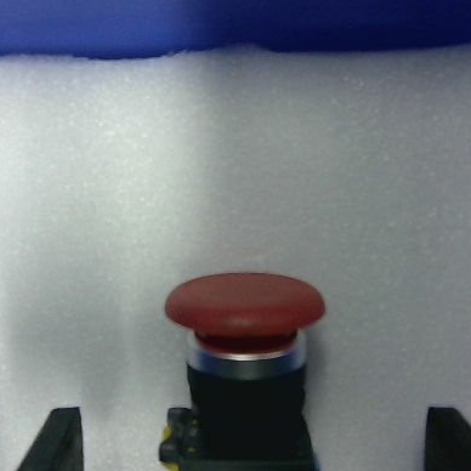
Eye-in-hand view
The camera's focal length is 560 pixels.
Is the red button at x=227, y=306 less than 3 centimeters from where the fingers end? No
